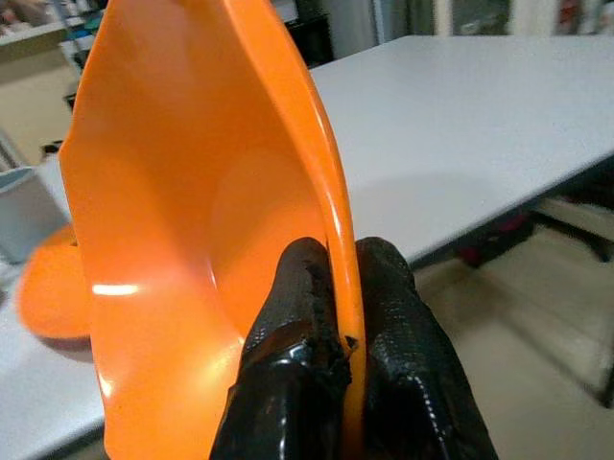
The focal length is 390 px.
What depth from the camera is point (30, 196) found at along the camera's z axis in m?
0.404

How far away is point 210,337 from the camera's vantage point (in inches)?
7.24

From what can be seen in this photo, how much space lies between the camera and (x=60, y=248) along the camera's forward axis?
389 mm

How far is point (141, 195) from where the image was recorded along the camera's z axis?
189 mm

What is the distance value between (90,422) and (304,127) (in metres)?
0.213

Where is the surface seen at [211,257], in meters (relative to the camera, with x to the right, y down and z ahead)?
(-0.045, 0.015, 0.186)

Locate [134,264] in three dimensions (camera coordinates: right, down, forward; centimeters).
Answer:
(-8.7, 1.9, 19.9)

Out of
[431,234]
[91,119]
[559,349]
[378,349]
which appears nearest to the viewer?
[378,349]

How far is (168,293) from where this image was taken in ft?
0.642

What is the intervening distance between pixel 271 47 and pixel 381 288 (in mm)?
48

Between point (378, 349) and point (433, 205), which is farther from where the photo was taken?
point (433, 205)

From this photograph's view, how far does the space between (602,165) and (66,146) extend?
38.5 centimetres

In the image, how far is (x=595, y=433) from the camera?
0.771 metres

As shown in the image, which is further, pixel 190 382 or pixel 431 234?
pixel 431 234

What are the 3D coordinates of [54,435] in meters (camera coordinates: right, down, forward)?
(-0.133, 0.111, 0.208)

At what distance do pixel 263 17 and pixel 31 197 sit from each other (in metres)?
0.432

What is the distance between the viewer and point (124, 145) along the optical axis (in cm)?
17.5

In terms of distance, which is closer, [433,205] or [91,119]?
[91,119]

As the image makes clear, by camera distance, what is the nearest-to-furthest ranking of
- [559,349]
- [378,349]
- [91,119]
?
[378,349]
[91,119]
[559,349]

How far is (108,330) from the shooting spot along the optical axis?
0.194 meters

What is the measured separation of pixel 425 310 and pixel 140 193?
0.160m

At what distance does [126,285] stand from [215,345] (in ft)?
0.192

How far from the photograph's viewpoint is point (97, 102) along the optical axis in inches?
6.18
